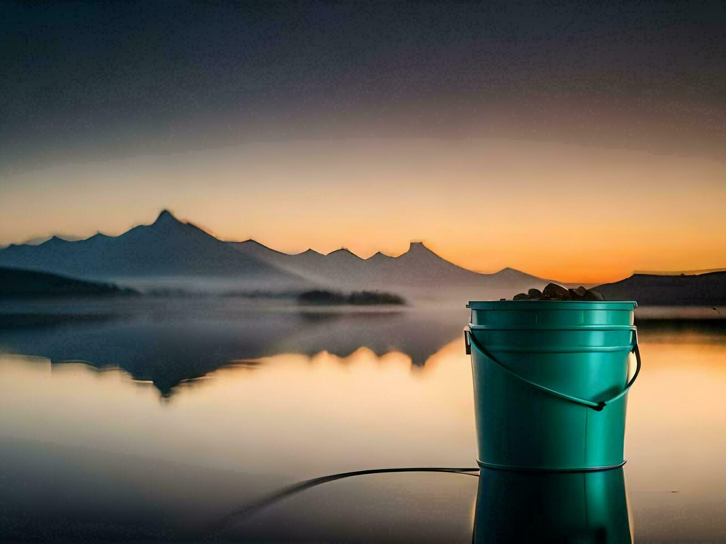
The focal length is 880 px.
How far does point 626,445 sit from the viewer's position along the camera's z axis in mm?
4692

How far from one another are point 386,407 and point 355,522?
10.7 feet

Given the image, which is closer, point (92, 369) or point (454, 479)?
point (454, 479)

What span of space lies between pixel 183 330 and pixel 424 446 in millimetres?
15434

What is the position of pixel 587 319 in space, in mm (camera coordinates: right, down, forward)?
(989, 210, 3867)

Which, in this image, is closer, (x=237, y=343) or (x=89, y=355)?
(x=89, y=355)

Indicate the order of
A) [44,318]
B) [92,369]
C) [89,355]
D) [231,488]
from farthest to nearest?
1. [44,318]
2. [89,355]
3. [92,369]
4. [231,488]

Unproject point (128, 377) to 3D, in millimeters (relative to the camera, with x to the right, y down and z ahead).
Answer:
(-2262, 1014, 8493)

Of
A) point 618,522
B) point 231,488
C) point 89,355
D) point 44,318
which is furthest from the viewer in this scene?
point 44,318

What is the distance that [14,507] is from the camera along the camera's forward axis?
10.8 ft

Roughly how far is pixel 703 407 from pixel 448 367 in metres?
3.49

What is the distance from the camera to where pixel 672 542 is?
278cm

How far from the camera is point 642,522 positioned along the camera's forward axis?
9.98 feet

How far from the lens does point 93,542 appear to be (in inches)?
111

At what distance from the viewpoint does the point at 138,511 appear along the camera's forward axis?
322cm

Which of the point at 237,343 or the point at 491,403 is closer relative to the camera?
the point at 491,403

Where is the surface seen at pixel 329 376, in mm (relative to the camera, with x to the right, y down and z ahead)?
(-331, 1024, 8598)

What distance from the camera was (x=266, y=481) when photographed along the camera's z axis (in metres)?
3.79

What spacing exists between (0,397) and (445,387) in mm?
3646

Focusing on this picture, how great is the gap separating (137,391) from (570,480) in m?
4.57

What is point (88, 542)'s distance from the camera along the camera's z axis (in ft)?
9.25

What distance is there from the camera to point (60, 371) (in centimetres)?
910

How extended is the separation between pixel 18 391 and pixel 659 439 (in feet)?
17.1
